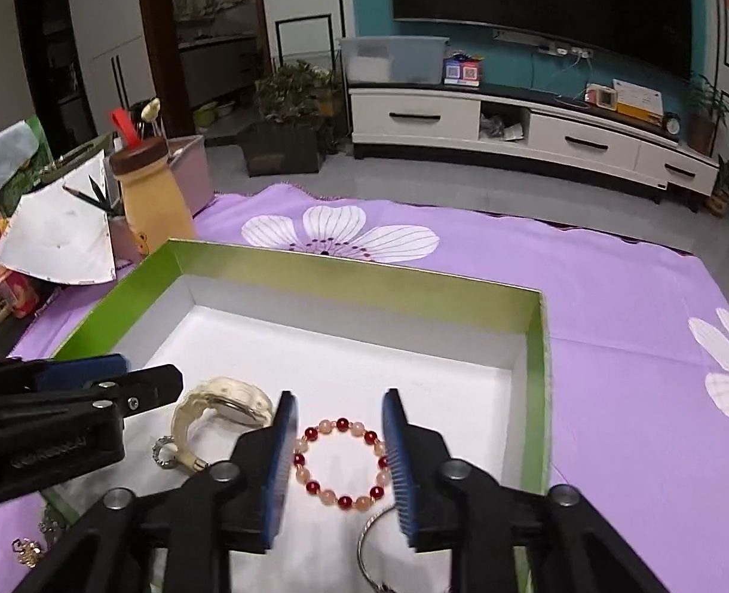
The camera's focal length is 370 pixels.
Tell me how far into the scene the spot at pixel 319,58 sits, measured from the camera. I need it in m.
1.693 meters.

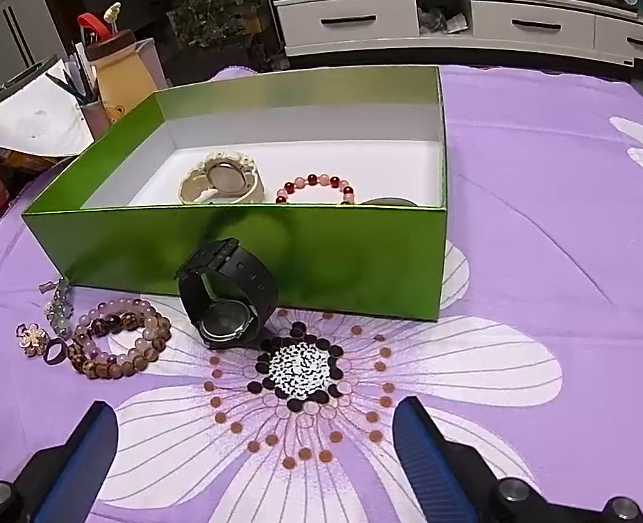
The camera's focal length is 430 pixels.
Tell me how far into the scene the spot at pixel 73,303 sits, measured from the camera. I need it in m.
0.280 meters.

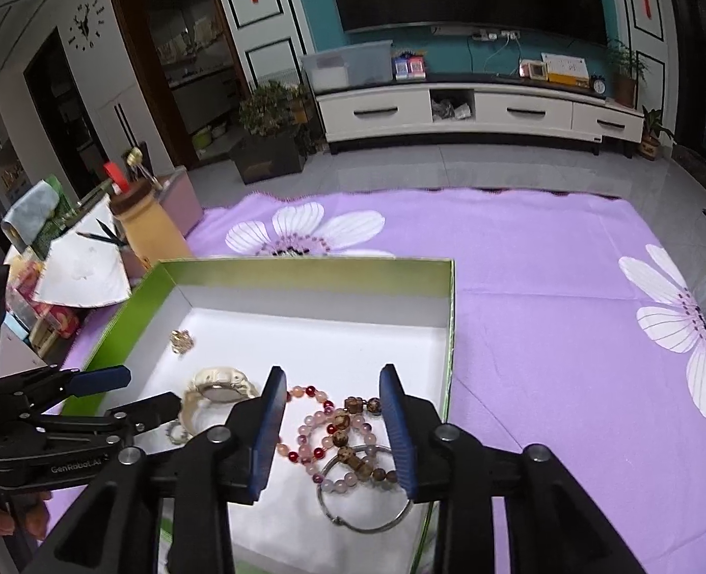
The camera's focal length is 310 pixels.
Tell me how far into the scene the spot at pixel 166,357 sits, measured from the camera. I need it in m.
0.276 meters.

